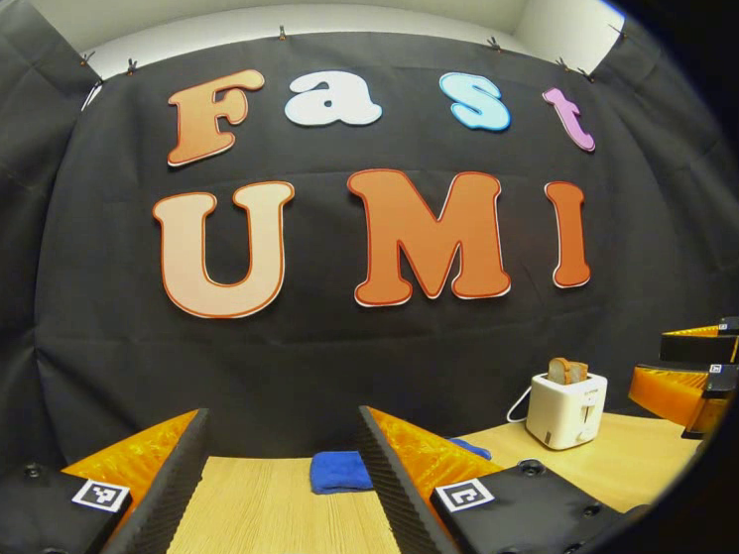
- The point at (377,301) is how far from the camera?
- About 62.4 centimetres.
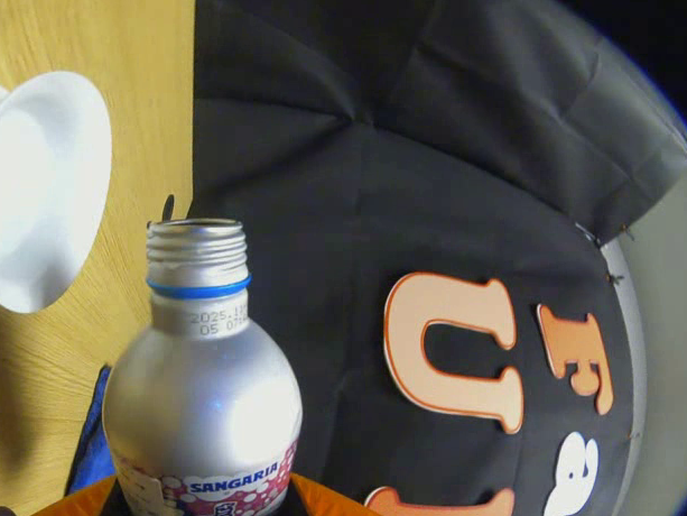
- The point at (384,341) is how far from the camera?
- About 48.9 centimetres.
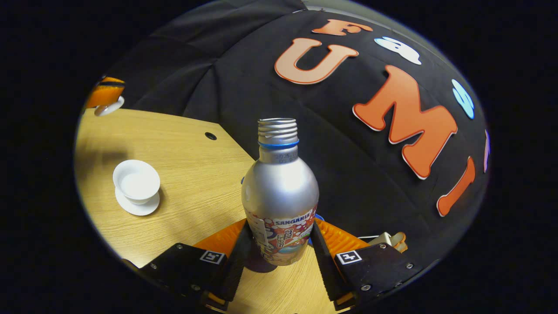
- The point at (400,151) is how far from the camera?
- About 25.8 centimetres.
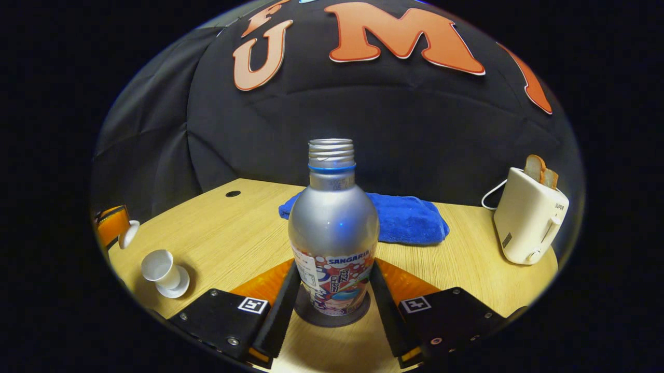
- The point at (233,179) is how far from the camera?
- About 54.1 centimetres.
